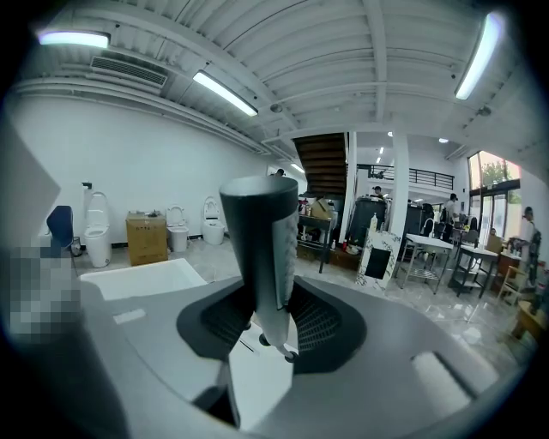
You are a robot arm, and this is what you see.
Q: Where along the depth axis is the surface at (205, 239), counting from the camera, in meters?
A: Roughly 2.748 m.
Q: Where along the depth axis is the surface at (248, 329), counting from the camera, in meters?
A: Roughly 0.382 m.
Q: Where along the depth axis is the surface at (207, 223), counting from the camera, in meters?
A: Roughly 2.749 m.
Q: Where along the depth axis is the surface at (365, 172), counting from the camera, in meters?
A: Roughly 3.052 m.
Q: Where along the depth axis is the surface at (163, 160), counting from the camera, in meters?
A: Roughly 1.956 m.
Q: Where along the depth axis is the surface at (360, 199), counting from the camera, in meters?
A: Roughly 2.215 m.
